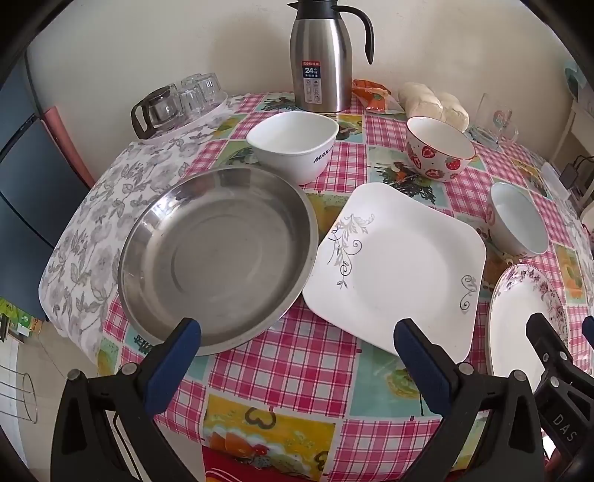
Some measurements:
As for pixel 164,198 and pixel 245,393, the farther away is pixel 164,198.
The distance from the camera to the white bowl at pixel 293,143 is 13 inches.
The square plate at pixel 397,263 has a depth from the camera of 8 inches.
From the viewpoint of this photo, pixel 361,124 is 15 inches away.
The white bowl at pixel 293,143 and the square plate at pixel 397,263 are 9 inches apart.
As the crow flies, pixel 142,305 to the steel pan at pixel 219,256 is 4 inches.
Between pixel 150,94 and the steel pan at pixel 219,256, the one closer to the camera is the steel pan at pixel 219,256.
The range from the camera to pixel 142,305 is 8 inches.
